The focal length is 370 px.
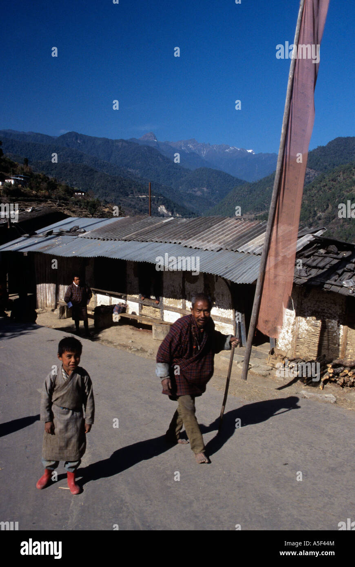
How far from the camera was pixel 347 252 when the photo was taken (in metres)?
8.75

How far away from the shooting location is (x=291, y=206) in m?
6.27

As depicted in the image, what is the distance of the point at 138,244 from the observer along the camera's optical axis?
487 inches

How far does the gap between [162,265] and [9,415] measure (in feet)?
20.1

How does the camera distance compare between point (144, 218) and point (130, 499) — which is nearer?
point (130, 499)

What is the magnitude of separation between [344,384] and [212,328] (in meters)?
4.78

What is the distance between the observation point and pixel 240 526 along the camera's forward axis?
3.02m

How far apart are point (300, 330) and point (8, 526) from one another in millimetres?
7124

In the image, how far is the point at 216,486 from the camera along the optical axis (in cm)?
353

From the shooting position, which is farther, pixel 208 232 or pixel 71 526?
pixel 208 232

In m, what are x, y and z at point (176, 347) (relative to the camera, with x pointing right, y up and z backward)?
(-0.01, -0.66, -3.82)

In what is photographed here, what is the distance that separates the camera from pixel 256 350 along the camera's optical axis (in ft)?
32.4

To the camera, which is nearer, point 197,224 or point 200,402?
point 200,402

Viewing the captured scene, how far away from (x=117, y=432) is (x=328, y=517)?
2.47 metres

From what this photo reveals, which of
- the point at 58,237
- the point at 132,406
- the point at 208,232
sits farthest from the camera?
the point at 58,237

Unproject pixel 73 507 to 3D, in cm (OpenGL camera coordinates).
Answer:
(-89, -191, -318)

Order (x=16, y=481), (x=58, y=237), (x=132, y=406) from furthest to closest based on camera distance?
(x=58, y=237) > (x=132, y=406) > (x=16, y=481)

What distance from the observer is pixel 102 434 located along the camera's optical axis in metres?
4.52

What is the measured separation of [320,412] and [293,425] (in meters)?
0.68

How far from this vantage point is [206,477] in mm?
3658

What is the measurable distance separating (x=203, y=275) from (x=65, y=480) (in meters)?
7.53

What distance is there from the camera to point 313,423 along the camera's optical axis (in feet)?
16.3

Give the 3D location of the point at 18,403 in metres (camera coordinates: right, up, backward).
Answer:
(-2.29, -1.73, -5.37)
